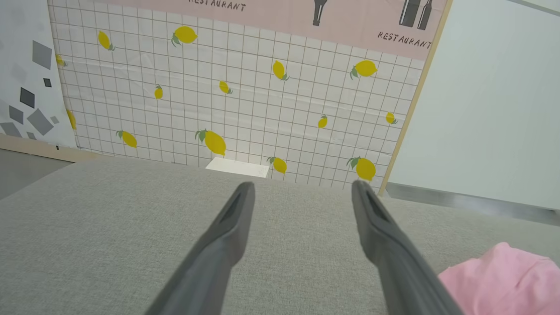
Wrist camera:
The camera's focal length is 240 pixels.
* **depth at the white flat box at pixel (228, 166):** 92 cm
